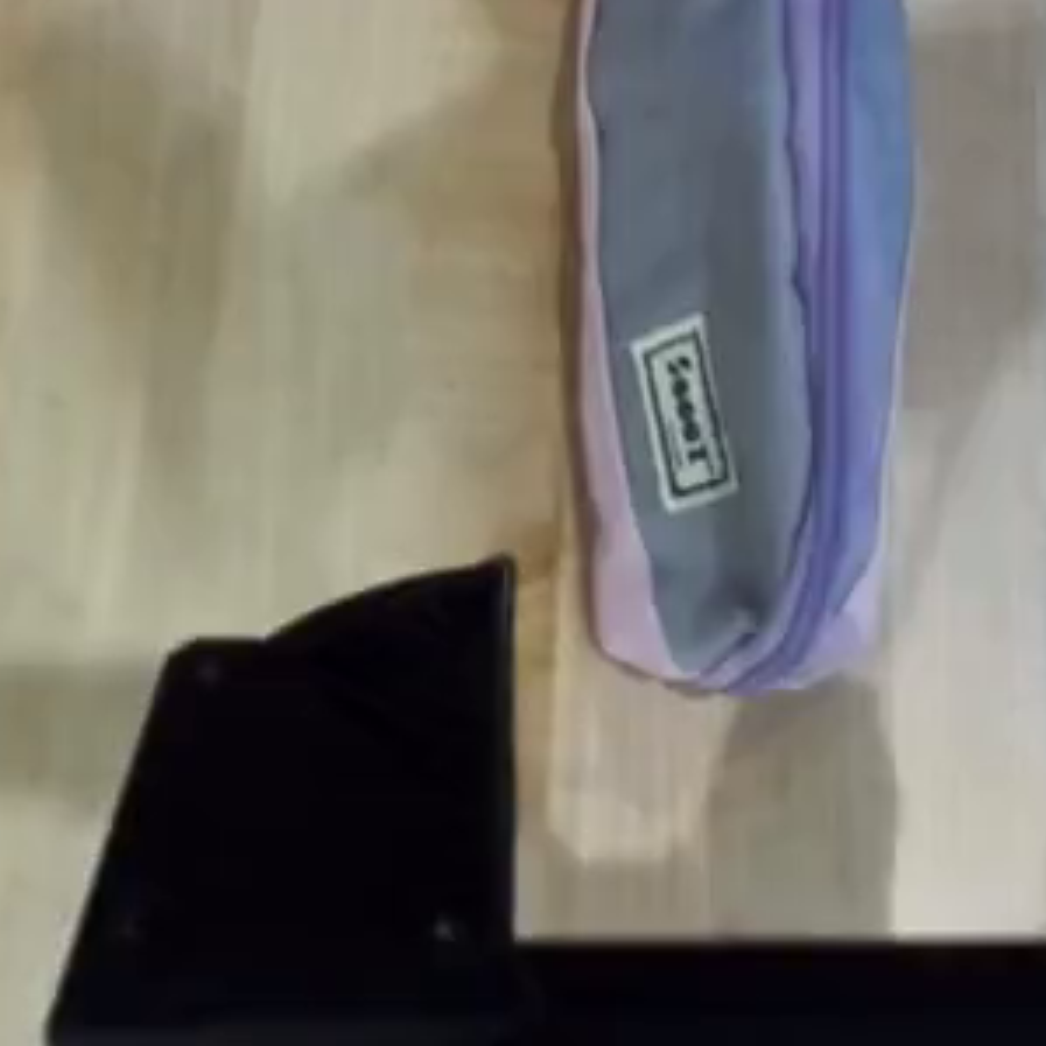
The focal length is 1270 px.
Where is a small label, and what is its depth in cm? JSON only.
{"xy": [666, 351], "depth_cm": 28.3}
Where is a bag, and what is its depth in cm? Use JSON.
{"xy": [746, 117], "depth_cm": 26.2}
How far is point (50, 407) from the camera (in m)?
0.308
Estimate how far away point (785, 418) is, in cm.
26.0
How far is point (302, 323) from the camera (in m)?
0.324
